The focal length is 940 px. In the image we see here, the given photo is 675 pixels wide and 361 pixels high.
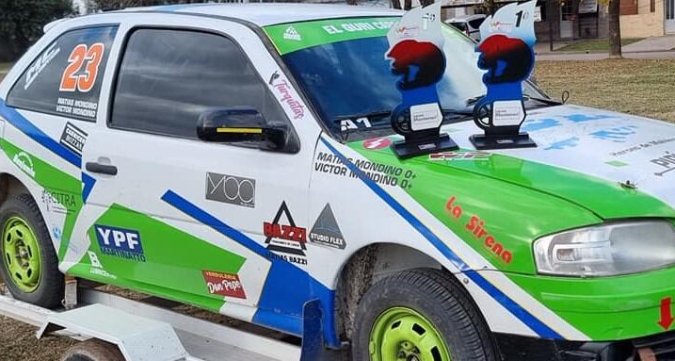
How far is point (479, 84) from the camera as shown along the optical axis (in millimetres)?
4401

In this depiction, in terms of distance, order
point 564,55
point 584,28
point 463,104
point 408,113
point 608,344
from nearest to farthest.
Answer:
point 608,344
point 408,113
point 463,104
point 564,55
point 584,28

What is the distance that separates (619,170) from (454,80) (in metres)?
1.34

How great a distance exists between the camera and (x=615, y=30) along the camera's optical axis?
2851 centimetres

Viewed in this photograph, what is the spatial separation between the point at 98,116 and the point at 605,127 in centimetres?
241

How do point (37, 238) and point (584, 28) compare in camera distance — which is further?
point (584, 28)

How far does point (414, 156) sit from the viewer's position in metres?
3.39

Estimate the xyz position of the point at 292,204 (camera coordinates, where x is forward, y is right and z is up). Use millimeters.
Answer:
(3688, -175, -92)

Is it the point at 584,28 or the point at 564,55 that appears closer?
the point at 564,55

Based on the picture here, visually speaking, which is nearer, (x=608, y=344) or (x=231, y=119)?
(x=608, y=344)

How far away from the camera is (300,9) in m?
4.59

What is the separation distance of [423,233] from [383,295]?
10.9 inches

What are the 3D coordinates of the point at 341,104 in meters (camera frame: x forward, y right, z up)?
(3.90, 0.02, 0.32)

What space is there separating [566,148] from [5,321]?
451 cm

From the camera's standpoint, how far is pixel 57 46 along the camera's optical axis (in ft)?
17.0

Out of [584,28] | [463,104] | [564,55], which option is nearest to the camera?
[463,104]

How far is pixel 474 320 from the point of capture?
3.14 meters

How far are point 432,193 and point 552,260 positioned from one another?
498mm

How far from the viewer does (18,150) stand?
5.12m

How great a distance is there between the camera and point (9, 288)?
18.1ft

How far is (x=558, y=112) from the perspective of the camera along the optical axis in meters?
4.24

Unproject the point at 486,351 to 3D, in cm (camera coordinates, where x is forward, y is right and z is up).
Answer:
(312, 50, -57)

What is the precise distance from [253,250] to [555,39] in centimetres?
4407
